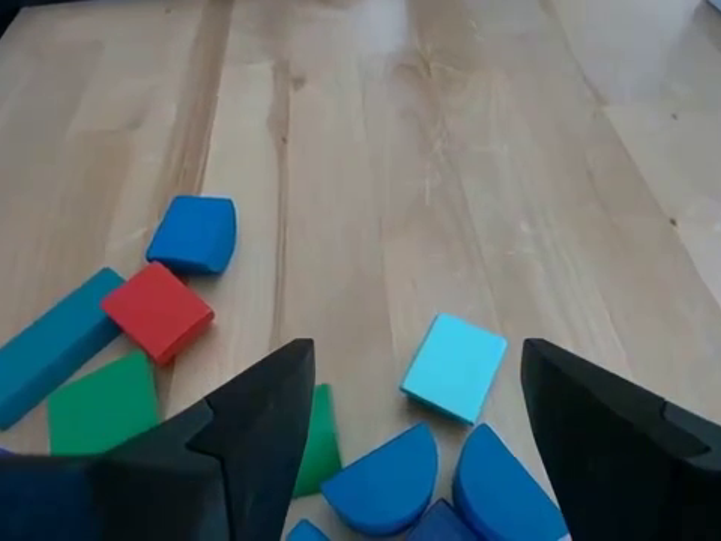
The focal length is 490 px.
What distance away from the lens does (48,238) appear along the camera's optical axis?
257mm

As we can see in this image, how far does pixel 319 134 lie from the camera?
0.951 ft

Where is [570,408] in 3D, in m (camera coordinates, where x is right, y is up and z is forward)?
(0.036, -0.024, 0.082)

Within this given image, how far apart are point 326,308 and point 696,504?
0.174 m

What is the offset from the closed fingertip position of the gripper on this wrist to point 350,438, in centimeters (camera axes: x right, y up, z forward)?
(-1.7, -4.5, 7.7)

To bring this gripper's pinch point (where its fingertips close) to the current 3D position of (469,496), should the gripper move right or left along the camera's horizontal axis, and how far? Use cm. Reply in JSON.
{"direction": "right", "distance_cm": 2.0}

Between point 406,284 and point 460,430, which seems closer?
point 460,430

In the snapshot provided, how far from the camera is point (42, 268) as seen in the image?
246 millimetres

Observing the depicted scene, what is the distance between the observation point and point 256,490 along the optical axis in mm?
70

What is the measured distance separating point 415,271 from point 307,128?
0.404ft

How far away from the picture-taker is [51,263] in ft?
0.811

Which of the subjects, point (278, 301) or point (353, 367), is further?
point (278, 301)

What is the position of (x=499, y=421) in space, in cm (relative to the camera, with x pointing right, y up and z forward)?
(5.3, -5.8, 18.5)

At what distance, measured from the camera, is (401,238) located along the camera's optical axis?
0.787 feet

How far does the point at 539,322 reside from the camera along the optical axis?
208 millimetres

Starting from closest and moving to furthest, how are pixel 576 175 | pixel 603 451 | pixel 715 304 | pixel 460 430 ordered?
pixel 603 451 → pixel 460 430 → pixel 715 304 → pixel 576 175

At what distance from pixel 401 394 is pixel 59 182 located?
0.232m

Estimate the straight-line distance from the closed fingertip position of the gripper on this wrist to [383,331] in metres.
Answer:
0.103

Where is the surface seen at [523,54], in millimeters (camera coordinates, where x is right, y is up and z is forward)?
(109, 144, 323)

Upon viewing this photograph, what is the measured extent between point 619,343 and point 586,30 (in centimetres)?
24.4

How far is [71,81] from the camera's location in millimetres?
342

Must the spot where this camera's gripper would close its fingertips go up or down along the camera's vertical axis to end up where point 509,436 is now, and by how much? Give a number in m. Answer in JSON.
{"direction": "down", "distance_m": 0.044}

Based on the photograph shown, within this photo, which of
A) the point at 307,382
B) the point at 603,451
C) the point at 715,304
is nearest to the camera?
the point at 603,451

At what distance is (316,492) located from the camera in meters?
0.173

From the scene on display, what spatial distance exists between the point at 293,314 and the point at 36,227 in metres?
0.156

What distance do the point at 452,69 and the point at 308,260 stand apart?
0.571ft
